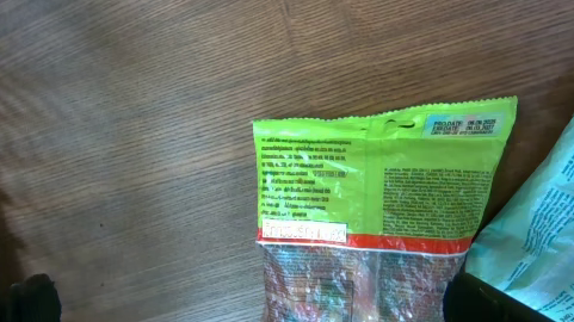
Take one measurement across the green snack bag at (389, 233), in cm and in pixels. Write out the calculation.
Real span ≈ 12.3 cm
Edges: (258, 235), (474, 233)
Span in the image = √((474 - 258)² + (235 - 233)²) = 216 px
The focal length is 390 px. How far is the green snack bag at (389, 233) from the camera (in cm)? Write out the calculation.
Distance = focal length · real span / span in the image = 390 · 12.3 / 216 = 22.2 cm
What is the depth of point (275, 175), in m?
0.228
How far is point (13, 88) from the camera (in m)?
0.270
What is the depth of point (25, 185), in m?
0.279
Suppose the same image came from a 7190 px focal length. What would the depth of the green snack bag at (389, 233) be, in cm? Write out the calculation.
Distance = focal length · real span / span in the image = 7190 · 12.3 / 216 = 409.4 cm
